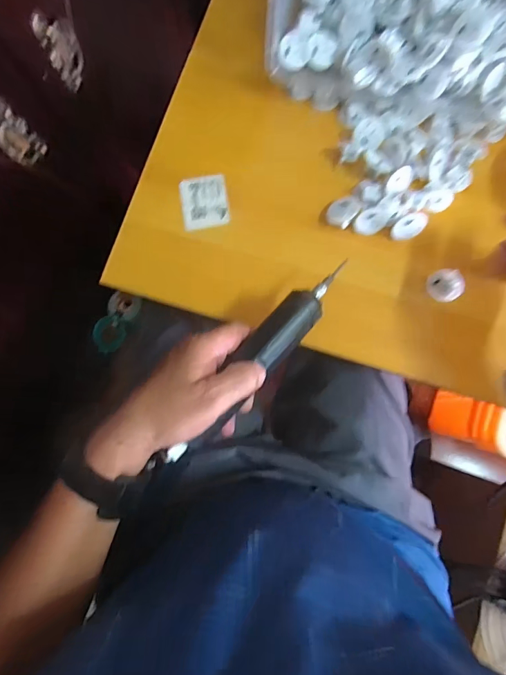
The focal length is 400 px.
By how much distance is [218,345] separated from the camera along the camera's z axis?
0.33m

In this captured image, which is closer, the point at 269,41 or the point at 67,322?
the point at 269,41

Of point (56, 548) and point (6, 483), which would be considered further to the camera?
point (6, 483)

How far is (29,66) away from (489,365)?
1.841 feet

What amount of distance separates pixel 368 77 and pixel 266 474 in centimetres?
43.0

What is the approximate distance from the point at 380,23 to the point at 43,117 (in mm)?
389

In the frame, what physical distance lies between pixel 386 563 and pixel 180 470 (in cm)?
18.7

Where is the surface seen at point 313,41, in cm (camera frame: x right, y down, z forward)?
(6.2, -30.1, 40.9)

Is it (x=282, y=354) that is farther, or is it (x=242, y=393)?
(x=282, y=354)

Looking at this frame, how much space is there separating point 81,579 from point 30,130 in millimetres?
452

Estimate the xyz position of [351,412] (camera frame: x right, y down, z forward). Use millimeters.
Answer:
(110, 84, 450)

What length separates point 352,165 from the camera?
0.43 metres

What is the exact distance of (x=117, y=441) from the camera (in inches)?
11.05

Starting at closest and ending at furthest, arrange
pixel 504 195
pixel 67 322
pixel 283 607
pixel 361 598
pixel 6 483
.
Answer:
pixel 283 607
pixel 361 598
pixel 504 195
pixel 6 483
pixel 67 322

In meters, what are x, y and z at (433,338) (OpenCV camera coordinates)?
(0.186, 0.001, 0.414)

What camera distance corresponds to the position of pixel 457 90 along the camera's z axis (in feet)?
1.31

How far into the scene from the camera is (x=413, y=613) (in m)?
0.29

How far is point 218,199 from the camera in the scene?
17.46 inches

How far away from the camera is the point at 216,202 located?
0.44 metres

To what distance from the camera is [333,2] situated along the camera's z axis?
40.5 centimetres

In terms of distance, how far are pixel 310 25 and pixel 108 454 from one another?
0.45 meters

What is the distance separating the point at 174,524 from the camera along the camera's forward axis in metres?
0.35

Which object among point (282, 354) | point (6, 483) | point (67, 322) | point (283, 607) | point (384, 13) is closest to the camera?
point (283, 607)
